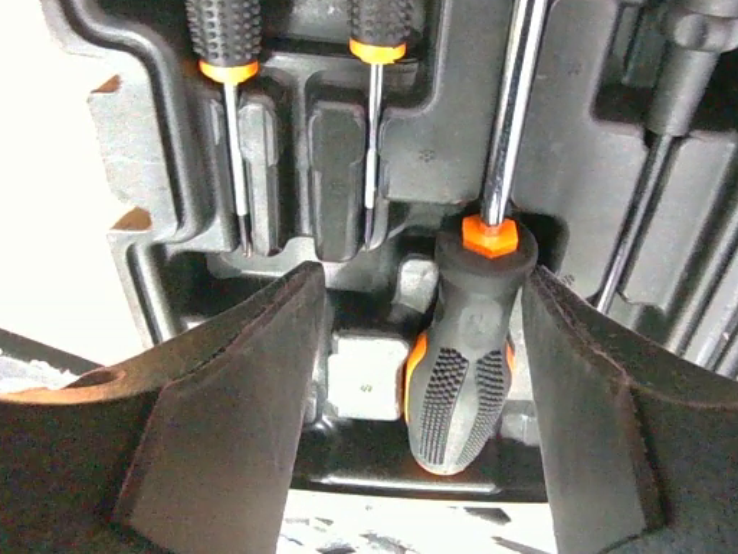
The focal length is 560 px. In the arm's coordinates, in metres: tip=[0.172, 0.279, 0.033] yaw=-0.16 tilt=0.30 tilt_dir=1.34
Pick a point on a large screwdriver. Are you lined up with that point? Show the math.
Large screwdriver: pixel (461, 360)
Spot straight below the gripper: (422, 273)
Gap right in the picture ≈ 0.010 m
Gap up in the picture ≈ -0.018 m
Picture right, in the arm's axes = (cos(yaw), sin(yaw)) = (cos(-0.16), sin(-0.16)) = (0.987, -0.159)
Picture up, in the arm's axes = (-sin(yaw), cos(yaw)) = (0.159, 0.987)
Move = gap right × picture right + gap up × picture up = 0.010 × (0.987, -0.159) + (-0.018) × (0.159, 0.987) = (0.007, -0.019) m
Target = tip + move = (0.172, 0.279) + (0.007, -0.019) = (0.179, 0.260) m
Distance to move = √(0.007² + (-0.019)²) = 0.02025 m
Lined up (within 0.02 m)? 0.02025 ≥ 0.02, so no
